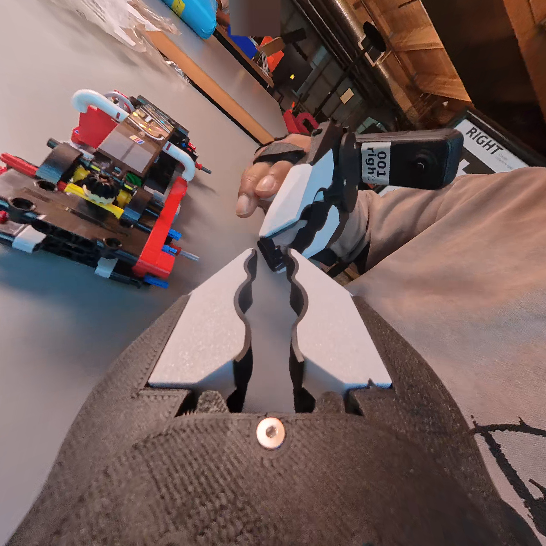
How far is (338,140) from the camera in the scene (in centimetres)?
19.7

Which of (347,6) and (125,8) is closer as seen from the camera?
(125,8)

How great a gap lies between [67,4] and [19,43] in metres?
0.155

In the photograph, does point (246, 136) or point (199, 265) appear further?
point (246, 136)

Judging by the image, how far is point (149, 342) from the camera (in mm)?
75

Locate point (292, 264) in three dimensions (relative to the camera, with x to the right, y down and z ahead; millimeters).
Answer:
(10, -5, 119)

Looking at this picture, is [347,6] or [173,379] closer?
[173,379]

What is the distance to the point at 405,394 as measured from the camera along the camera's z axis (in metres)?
0.062

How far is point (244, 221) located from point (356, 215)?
181mm

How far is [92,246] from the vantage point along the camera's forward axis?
0.347 ft

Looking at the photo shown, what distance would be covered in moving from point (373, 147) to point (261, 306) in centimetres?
18.4

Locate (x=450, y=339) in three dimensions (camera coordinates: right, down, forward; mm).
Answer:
(169, 63, 223)

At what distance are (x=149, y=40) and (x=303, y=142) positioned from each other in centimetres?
47.1

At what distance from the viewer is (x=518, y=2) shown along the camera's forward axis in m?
2.517

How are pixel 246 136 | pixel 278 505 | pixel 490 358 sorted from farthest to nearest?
pixel 246 136 → pixel 490 358 → pixel 278 505

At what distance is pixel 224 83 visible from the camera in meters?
0.608

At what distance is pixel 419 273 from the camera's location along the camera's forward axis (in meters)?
0.279

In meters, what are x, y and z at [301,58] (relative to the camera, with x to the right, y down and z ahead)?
(0.559, -4.217, 4.599)

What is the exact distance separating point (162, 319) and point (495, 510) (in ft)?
0.308

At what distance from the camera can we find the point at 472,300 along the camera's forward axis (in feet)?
0.761

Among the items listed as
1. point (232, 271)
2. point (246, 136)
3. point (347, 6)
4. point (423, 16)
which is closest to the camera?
point (232, 271)

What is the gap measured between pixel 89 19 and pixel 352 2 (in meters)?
6.864

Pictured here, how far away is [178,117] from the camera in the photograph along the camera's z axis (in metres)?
0.372
